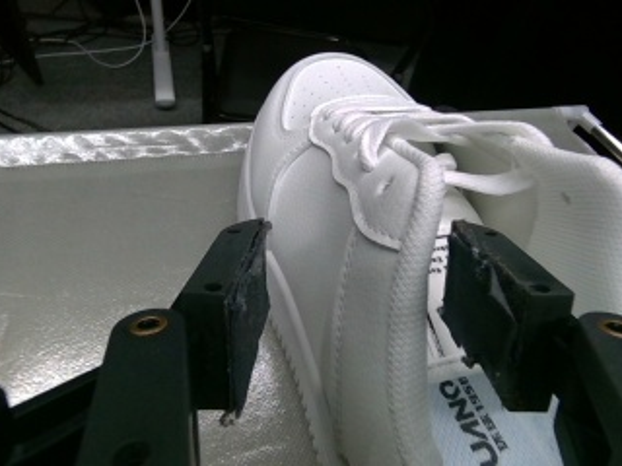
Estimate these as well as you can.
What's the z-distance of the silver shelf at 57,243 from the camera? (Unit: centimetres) 18.9
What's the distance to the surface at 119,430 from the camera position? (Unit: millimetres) 51
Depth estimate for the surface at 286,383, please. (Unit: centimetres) 16.8
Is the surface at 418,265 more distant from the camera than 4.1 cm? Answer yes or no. Yes
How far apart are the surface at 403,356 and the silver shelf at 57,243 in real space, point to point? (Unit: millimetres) 168
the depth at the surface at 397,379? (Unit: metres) 0.086
